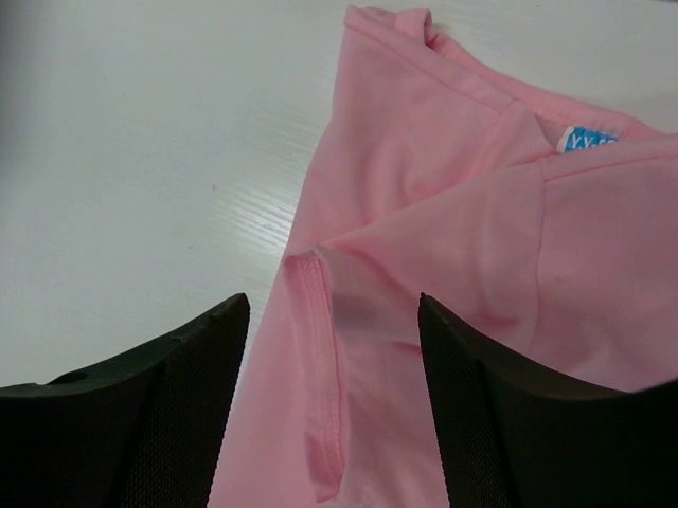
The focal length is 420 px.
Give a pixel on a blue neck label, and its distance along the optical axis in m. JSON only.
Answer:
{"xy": [588, 141], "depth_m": 0.176}

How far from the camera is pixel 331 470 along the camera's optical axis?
0.680 feet

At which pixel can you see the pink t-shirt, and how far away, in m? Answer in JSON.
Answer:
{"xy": [445, 212], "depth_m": 0.187}

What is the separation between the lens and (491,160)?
0.191 metres

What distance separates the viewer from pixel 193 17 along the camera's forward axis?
9.48 inches

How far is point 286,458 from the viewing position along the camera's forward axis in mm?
223

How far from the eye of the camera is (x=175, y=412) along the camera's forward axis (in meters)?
0.089

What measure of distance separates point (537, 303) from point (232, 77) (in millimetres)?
198

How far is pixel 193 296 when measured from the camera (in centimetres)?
24.3

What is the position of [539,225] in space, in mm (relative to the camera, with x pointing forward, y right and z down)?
(176, 81, -11)

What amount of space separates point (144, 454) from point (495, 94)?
193 mm

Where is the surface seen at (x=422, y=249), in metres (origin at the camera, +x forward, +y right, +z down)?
(0.191, 0.034, -0.001)

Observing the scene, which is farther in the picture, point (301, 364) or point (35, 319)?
point (35, 319)

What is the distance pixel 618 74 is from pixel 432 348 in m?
0.153

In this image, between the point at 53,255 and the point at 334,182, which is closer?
the point at 334,182

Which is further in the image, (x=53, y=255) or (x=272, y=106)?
(x=53, y=255)

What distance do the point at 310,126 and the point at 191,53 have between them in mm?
90

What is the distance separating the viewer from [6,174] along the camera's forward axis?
285 mm

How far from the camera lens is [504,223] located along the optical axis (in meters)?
0.177
